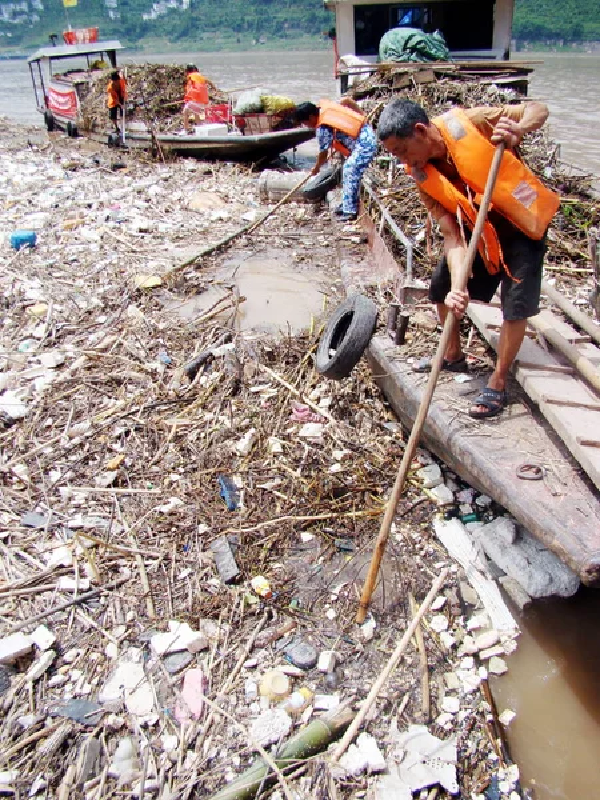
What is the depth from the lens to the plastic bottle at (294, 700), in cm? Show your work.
Edge pixels: (286, 712), (310, 690)
True span across the line of sight ≈ 12.6 cm
Span in pixels = √((310 − 286)² + (712 − 690)²) = 33 px
Focal length ≈ 600 px
Distance = focal length × true span ÷ span in pixels = 600 × 12.6 ÷ 33 = 229.1 cm
